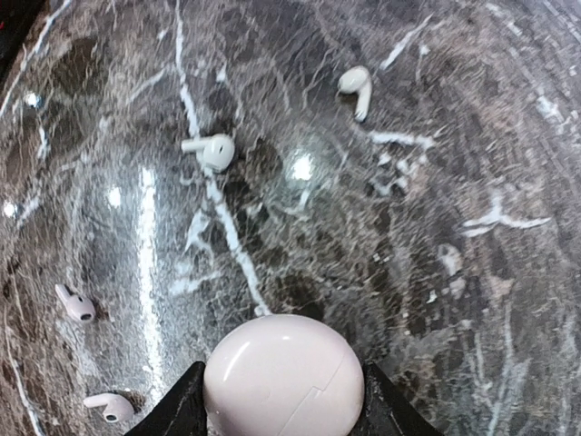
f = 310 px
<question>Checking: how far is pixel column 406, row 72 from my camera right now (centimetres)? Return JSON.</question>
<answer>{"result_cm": 17}</answer>
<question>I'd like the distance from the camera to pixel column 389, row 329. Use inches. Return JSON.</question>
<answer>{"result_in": 5}</answer>
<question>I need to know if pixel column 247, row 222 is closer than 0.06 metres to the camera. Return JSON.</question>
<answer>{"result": false}</answer>
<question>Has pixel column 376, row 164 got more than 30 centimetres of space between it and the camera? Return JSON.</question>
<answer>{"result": false}</answer>
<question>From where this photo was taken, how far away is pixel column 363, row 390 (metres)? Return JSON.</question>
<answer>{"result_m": 0.08}</answer>
